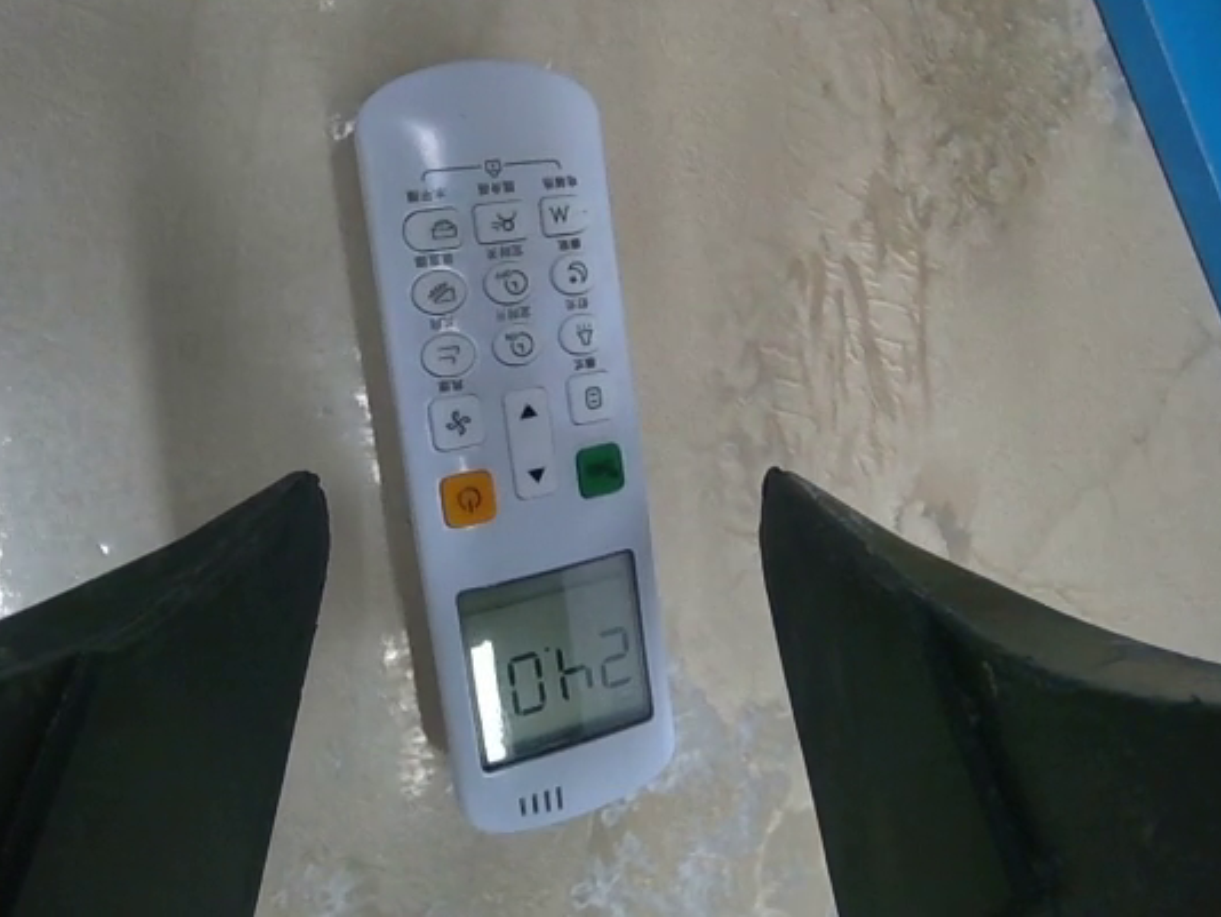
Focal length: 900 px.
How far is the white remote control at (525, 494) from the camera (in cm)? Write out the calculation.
Actual size ≈ 14.4 cm
Opposite edges: (468, 63), (569, 818)
Size in pixels = √((569 − 468)² + (818 − 63)²) = 762 px
Depth = focal length × actual size / size in pixels = 900 × 14.4 / 762 = 17.0 cm
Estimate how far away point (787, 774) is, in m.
0.216
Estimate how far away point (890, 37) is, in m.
0.213
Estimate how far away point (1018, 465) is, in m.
0.235
